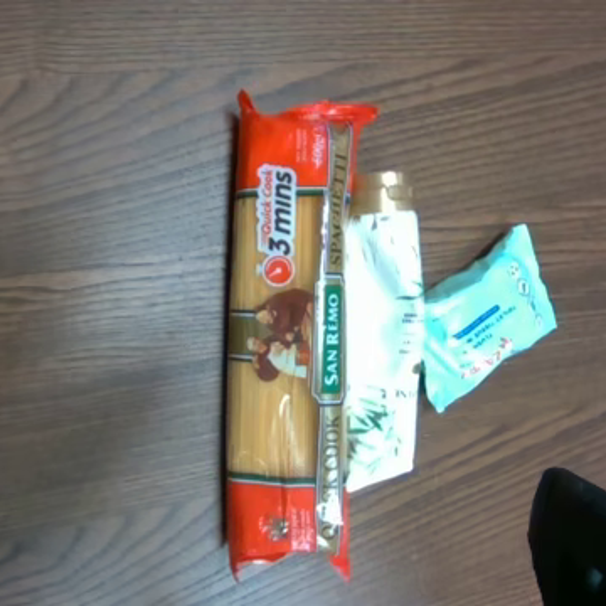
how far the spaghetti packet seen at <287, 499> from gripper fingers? 25.9 centimeters.
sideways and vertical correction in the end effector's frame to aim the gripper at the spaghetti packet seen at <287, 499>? 3.3 centimeters right, 18.4 centimeters down.
